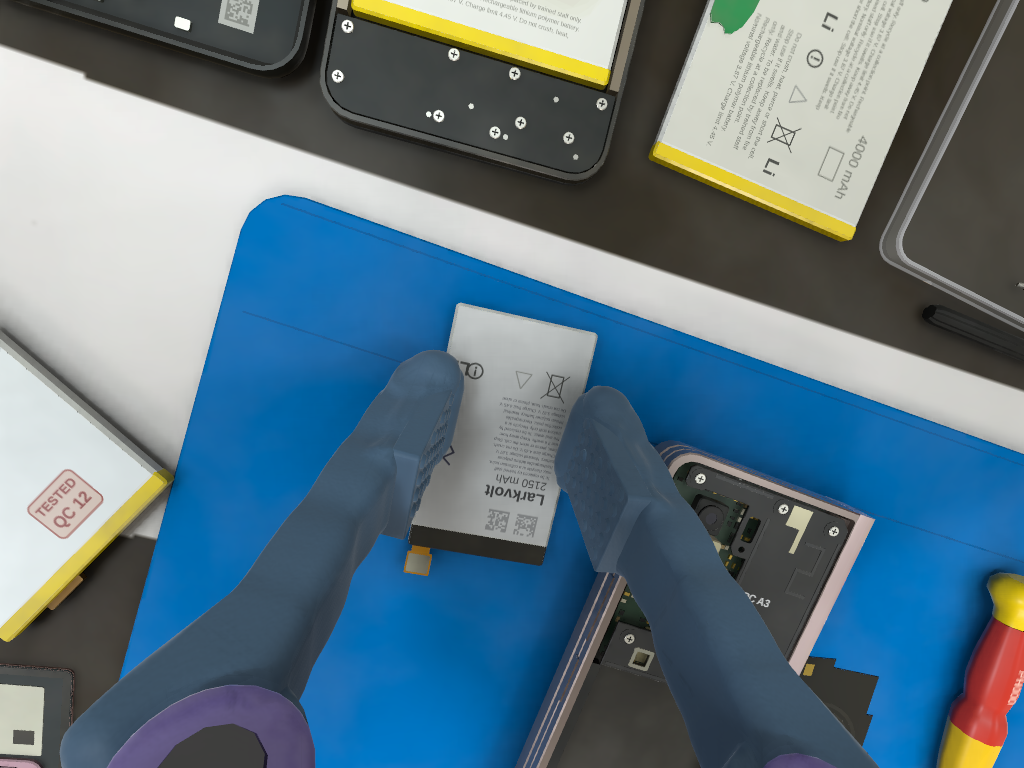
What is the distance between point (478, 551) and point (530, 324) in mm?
66

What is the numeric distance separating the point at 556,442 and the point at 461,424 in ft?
0.089

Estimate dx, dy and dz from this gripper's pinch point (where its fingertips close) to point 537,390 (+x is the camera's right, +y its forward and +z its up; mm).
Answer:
(7, 5, 7)

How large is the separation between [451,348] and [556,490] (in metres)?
0.050

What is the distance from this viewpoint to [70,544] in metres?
0.135

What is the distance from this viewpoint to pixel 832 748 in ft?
0.215

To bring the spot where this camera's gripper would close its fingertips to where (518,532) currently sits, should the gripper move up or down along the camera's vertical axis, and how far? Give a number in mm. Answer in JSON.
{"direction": "down", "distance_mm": 33}

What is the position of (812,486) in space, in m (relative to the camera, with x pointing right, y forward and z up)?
(0.092, 0.157, -0.031)

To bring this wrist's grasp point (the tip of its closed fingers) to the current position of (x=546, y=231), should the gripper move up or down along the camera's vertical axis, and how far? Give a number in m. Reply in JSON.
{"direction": "up", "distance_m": 0.051}

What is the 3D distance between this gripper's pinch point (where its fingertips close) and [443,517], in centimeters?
3.5

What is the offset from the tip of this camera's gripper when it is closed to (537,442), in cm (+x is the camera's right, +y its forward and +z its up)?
(0.7, 0.8, -0.7)

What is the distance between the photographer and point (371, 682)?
0.153m

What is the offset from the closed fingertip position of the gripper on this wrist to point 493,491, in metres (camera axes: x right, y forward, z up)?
(-0.005, 0.009, -0.021)

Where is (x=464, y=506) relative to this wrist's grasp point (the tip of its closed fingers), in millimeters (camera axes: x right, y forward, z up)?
(-13, 8, -25)

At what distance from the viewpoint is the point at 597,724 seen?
5.92 inches

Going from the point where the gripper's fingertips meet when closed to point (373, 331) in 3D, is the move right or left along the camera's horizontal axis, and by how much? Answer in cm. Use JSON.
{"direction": "left", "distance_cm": 3.7}

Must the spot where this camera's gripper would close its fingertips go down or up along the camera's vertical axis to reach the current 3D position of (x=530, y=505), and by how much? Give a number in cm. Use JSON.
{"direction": "down", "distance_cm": 2.5}

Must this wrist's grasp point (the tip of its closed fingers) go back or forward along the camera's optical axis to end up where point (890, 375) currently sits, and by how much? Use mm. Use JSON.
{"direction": "forward", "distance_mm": 21}

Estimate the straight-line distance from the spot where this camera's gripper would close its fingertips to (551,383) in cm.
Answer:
1.6

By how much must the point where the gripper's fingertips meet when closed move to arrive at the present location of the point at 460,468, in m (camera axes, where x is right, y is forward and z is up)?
(-0.014, 0.007, -0.014)
